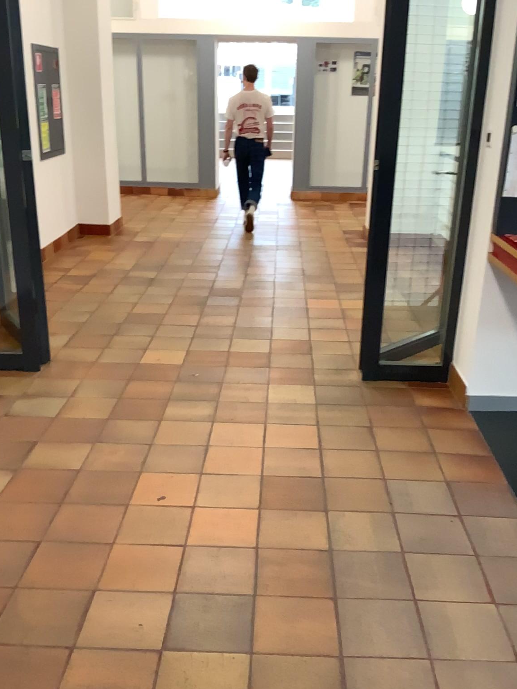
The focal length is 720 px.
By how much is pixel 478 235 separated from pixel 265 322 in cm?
184

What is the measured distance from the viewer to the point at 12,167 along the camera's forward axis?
3.75 m

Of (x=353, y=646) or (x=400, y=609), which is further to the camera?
(x=400, y=609)

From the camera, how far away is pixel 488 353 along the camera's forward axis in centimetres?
355

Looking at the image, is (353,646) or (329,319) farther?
(329,319)

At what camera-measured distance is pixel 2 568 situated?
236 cm

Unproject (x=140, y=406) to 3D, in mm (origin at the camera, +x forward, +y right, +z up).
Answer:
(3585, -584, -312)

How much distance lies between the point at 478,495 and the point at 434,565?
540 millimetres

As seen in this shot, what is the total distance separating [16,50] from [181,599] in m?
2.78

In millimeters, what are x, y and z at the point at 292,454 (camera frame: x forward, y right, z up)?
(3152, 150, -482)

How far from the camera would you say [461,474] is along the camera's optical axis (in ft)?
9.87

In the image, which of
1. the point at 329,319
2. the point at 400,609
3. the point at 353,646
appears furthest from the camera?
the point at 329,319

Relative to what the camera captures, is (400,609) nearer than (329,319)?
Yes

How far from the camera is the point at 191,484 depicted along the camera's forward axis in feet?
9.49

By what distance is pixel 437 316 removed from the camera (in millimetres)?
4666

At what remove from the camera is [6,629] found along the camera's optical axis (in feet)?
6.88

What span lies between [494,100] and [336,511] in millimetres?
1937

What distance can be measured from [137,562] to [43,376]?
5.88ft

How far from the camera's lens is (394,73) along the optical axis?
3507 mm

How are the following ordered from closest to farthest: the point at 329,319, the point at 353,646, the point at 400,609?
the point at 353,646, the point at 400,609, the point at 329,319

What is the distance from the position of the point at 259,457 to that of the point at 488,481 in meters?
0.96

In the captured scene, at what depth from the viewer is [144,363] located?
13.6ft

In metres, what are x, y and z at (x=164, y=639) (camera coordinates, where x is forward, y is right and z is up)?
(2.07, -0.27, -0.85)
